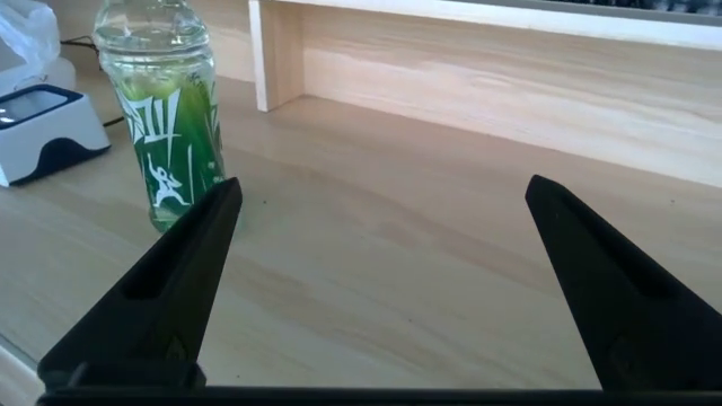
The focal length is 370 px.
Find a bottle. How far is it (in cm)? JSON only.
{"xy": [151, 33], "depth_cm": 20.5}
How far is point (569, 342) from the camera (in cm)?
26.1
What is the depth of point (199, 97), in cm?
23.7
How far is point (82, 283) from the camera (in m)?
0.279
